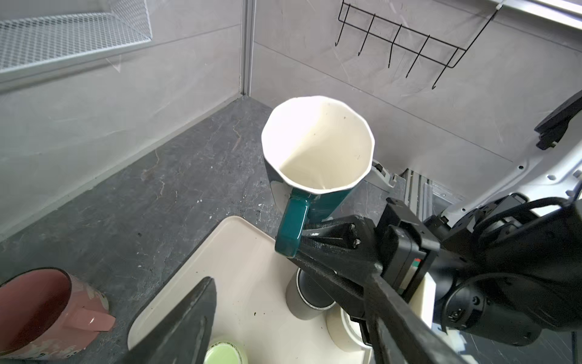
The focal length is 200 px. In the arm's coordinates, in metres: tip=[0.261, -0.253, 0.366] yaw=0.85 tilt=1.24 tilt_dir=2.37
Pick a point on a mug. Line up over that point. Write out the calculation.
Mug: at (317, 145)
Where the gripper would land: (255, 357)
Offset right in the picture ≈ 0.032 m
Offset up in the picture ≈ 0.126 m
Picture right, in the arm's axes = (cos(yaw), sin(yaw)) = (cos(0.85), sin(0.85)) = (0.660, 0.751)
Picture up, in the arm's axes = (-sin(yaw), cos(yaw)) = (-0.751, 0.660)
Move = offset right · picture right + offset up · picture up = 0.032 · (0.660, 0.751) + 0.126 · (-0.751, 0.660) = (-0.074, 0.107) m
Goal = tip + move = (0.261, -0.253) + (-0.074, 0.107) = (0.187, -0.146) m
Length of the move = √((-0.074)² + 0.107²) = 0.130 m
Already lined up (within 0.02 m)? 0.130 ≥ 0.02, so no
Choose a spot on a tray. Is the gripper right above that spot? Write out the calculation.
Tray: at (226, 240)
Where the gripper would land: (255, 357)
Offset right in the picture ≈ -0.086 m
Offset up in the picture ≈ 0.188 m
Picture right, in the arm's axes = (cos(yaw), sin(yaw)) = (cos(0.85), sin(0.85)) = (0.660, 0.751)
Picture up, in the arm's axes = (-sin(yaw), cos(yaw)) = (-0.751, 0.660)
Move = offset right · picture right + offset up · picture up = -0.086 · (0.660, 0.751) + 0.188 · (-0.751, 0.660) = (-0.198, 0.059) m
Goal = tip + move = (0.261, -0.253) + (-0.198, 0.059) = (0.063, -0.194) m
Length of the move = √((-0.198)² + 0.059²) = 0.207 m
Lined up (within 0.02 m)? 0.207 ≥ 0.02, so no
